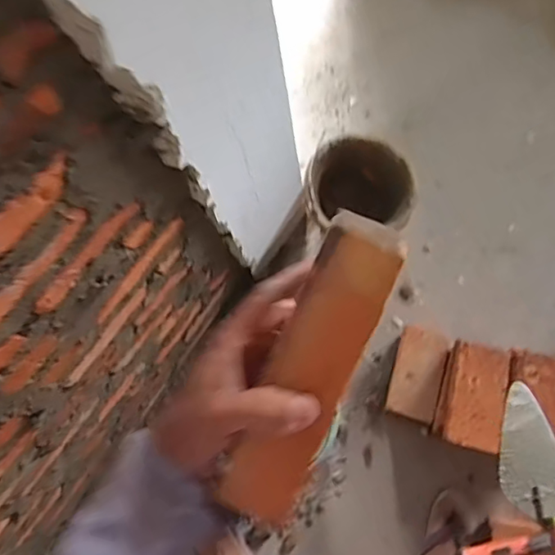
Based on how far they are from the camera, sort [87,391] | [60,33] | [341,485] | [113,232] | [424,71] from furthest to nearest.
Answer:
[424,71]
[341,485]
[87,391]
[113,232]
[60,33]

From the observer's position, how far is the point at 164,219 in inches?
29.74

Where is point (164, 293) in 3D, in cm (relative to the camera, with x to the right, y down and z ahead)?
(-18.9, 2.2, 93.9)

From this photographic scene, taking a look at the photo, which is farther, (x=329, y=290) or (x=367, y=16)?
(x=367, y=16)

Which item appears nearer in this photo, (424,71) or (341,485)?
(341,485)

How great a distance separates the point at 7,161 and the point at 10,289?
162 millimetres

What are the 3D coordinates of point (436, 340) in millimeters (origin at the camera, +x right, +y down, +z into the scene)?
(352, 133, 1182)

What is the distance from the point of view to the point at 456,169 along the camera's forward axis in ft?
4.230

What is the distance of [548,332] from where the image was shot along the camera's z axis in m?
1.287

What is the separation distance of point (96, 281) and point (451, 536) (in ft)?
2.887

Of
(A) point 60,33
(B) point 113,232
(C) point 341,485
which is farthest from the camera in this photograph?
(C) point 341,485

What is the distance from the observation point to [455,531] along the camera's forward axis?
3.819 feet

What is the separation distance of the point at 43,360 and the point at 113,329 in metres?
0.137

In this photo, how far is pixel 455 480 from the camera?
3.915 ft

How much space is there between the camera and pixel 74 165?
1.736ft

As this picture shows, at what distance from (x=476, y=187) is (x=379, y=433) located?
0.626 meters

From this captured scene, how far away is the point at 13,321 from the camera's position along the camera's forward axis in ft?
2.035

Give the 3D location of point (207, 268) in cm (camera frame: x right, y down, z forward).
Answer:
(-13.5, -2.4, 107.7)

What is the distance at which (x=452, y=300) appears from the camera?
1.314 metres

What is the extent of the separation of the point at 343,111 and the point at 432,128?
23.8 centimetres

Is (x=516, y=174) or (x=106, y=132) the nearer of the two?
(x=106, y=132)

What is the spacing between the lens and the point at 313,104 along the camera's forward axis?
1381 mm

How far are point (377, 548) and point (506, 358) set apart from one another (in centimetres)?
49.1
